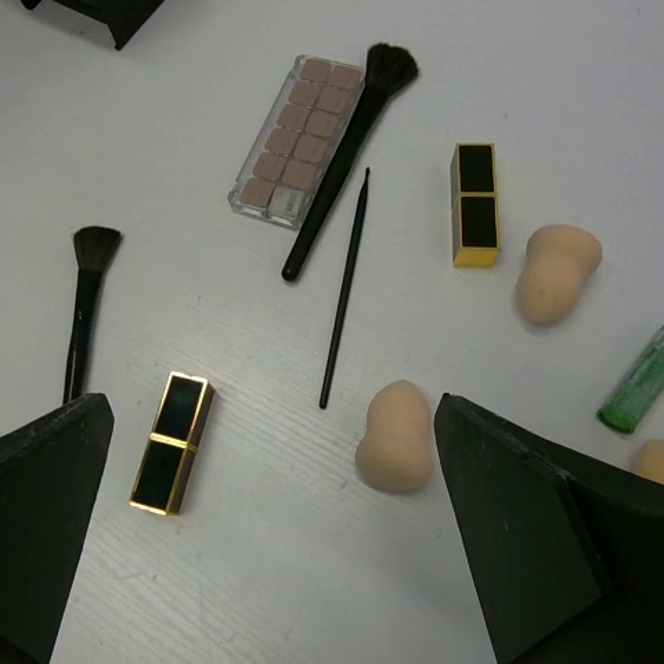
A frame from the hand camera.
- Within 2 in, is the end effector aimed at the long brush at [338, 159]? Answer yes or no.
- no
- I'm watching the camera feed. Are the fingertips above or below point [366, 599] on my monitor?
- above
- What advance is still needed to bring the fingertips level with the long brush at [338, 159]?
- around 0.232 m
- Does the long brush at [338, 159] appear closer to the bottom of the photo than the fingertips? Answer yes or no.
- no
